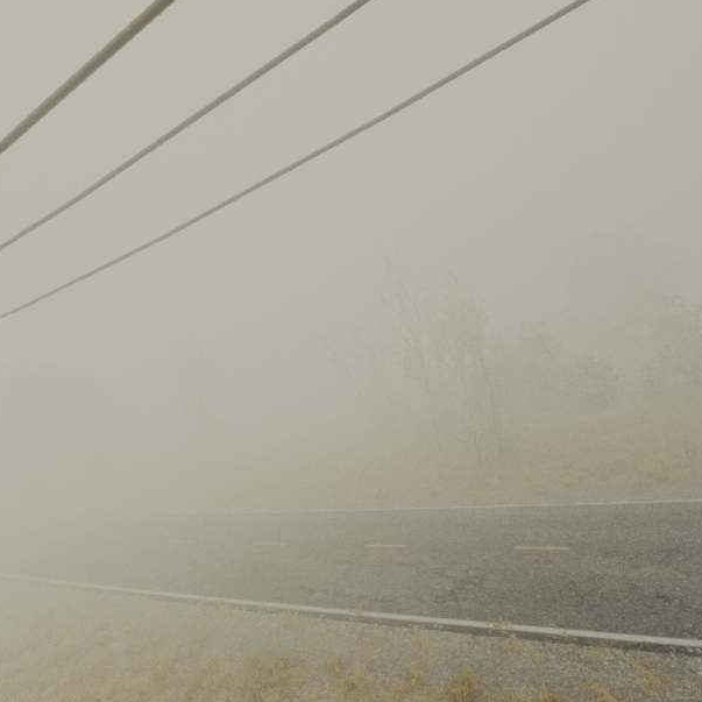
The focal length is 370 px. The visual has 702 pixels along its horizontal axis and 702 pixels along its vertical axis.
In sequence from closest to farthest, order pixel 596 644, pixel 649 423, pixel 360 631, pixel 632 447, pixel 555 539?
pixel 596 644, pixel 360 631, pixel 555 539, pixel 632 447, pixel 649 423

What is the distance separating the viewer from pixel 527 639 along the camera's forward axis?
9.51m

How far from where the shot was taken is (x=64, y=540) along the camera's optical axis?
23796 mm

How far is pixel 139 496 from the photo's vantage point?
30838 millimetres

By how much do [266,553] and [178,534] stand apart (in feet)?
24.2

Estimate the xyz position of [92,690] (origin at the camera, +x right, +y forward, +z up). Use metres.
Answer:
(-7.49, 10.66, -9.88)

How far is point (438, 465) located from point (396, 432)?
8883mm

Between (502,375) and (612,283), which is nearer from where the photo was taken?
(502,375)

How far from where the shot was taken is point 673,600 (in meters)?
9.57

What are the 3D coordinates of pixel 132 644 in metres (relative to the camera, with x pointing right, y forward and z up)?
(-7.25, 12.21, -9.76)

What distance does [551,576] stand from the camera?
446 inches

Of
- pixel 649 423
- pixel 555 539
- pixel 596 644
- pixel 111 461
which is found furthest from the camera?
pixel 111 461

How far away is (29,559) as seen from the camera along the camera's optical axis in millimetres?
21971

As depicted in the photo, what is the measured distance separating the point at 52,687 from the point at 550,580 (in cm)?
1551

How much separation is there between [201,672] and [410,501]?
12011 mm

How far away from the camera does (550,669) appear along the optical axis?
8610 mm

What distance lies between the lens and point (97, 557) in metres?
20.2

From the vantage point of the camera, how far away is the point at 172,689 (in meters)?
10.4

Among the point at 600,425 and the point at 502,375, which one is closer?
the point at 502,375
